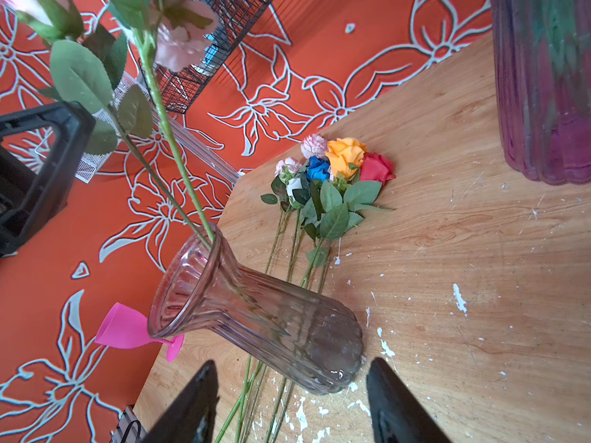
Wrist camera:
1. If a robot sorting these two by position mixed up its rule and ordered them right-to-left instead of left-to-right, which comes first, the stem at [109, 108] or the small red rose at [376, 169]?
the small red rose
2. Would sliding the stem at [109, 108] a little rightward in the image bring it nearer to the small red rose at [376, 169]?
yes
